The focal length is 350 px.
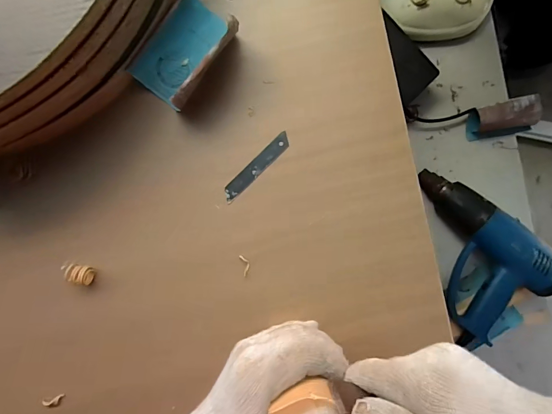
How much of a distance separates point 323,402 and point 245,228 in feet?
0.682

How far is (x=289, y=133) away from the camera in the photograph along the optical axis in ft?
1.331

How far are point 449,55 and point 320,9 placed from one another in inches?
12.67

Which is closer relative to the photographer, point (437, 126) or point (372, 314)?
point (372, 314)

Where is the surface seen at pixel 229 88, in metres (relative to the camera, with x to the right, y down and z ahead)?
(-0.053, -0.137, 0.404)

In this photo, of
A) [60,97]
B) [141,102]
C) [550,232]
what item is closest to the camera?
[60,97]

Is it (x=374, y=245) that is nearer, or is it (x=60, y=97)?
(x=60, y=97)

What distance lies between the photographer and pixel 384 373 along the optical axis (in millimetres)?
259

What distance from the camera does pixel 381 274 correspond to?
419 mm

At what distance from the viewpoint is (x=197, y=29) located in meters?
0.396

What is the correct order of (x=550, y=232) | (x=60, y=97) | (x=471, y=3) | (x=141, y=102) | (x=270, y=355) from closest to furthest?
(x=270, y=355) < (x=60, y=97) < (x=141, y=102) < (x=471, y=3) < (x=550, y=232)

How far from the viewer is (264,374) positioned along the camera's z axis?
0.264 m

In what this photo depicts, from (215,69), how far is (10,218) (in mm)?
293

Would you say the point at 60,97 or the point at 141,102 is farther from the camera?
the point at 141,102

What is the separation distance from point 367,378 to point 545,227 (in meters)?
1.359

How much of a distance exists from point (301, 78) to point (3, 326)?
446 millimetres

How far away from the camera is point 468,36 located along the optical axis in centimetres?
60.2

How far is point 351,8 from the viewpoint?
406mm

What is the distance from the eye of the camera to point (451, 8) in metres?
0.562

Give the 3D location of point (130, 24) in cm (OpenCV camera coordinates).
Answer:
(-14.2, -17.8, 34.2)

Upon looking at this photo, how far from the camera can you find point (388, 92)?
1.328 ft

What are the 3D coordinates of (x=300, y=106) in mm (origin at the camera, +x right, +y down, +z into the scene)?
(29, -117, 405)

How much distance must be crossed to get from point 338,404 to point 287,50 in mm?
363
